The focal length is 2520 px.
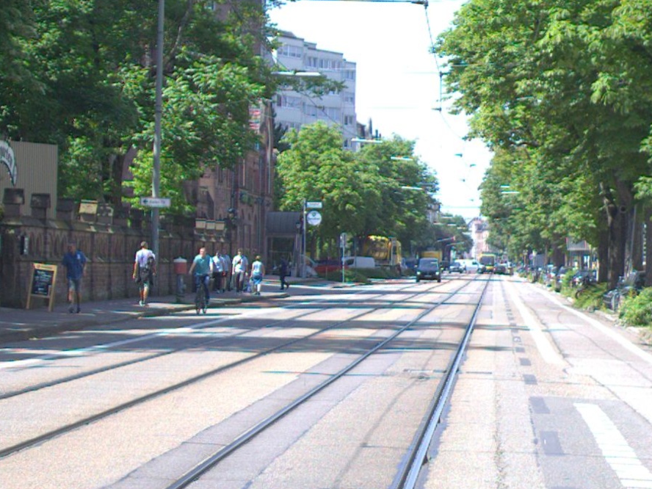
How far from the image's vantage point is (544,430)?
23.0 meters

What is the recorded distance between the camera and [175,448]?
19530 millimetres

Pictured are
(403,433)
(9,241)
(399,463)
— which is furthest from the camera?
(9,241)

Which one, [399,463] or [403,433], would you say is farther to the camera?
[403,433]

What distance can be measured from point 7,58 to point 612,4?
23314 millimetres

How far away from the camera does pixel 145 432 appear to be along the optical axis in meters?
21.3

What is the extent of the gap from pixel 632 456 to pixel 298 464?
3339 millimetres

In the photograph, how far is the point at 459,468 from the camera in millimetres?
18528

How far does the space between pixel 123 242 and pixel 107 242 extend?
285 cm

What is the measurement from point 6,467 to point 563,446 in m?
5.24

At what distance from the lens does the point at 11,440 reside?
2023cm

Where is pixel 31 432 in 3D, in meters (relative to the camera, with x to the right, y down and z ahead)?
(-2.48, 1.58, 21.30)

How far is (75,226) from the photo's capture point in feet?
215

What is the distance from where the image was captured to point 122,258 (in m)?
73.5

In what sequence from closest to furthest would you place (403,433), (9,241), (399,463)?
1. (399,463)
2. (403,433)
3. (9,241)

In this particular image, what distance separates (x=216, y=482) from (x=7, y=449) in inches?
97.9

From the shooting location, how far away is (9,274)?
57.9m

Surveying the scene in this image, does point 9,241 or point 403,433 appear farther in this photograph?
point 9,241

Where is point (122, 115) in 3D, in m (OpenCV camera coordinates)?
(-6.17, -3.90, 77.01)

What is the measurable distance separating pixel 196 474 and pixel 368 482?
125 centimetres

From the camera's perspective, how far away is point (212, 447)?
1972cm

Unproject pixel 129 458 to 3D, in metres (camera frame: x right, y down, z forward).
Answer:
(-1.46, 1.58, 18.70)
